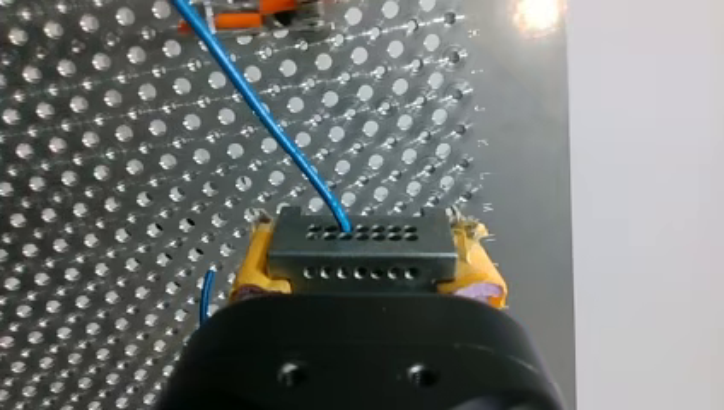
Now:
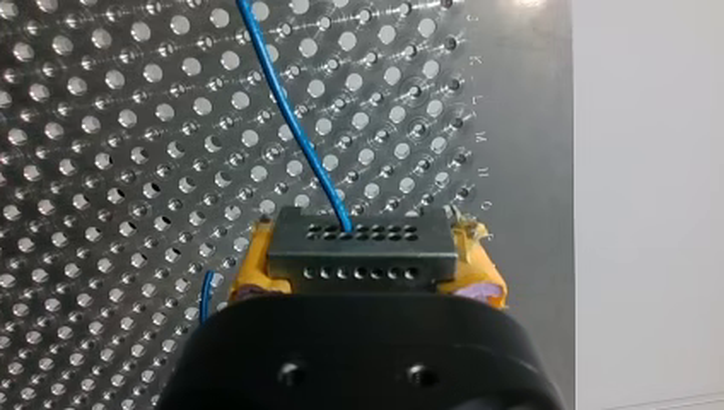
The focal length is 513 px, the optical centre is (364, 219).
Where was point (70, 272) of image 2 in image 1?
[70, 275]
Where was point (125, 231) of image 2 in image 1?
[120, 237]
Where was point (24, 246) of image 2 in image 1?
[29, 251]
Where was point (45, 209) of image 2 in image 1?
[48, 216]
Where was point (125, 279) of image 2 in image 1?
[120, 282]
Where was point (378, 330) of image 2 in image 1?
on the gripper
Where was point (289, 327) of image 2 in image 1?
on the gripper
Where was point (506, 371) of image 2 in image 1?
on the gripper
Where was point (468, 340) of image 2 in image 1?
on the gripper
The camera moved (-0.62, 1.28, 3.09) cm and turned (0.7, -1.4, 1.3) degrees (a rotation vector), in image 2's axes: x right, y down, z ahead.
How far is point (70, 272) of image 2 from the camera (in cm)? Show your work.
Same point in image 1: (70, 275)
Lens distortion: small
With the camera's turn undone = (70, 275) rotated by (-0.7, 1.4, -1.3) degrees = (87, 287)
Shift in x = 87 − 70 = 17 px
Pixels from centre = 87 − 364 = -277 px
Depth = (focal length × move right − pixels from centre × move ahead) ÷ shift = (513 × (-0.62) − (-277) × 3.09) ÷ 17 = (-318.06 − (-855.93)) ÷ 17 = 537.87 ÷ 17 = 31.6 cm
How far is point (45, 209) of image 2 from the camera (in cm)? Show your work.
Same point in image 1: (48, 216)
Lens distortion: small
With the camera's turn undone = (48, 216) rotated by (-0.7, 1.4, -1.3) degrees = (65, 229)
Shift in x = 65 − 45 = 20 px
Pixels from centre = 65 − 364 = -299 px
Depth = (focal length × move right − pixels from centre × move ahead) ÷ shift = (513 × (-0.62) − (-299) × 3.09) ÷ 20 = (-318.06 − (-923.91)) ÷ 20 = 605.85 ÷ 20 = 30.3 cm
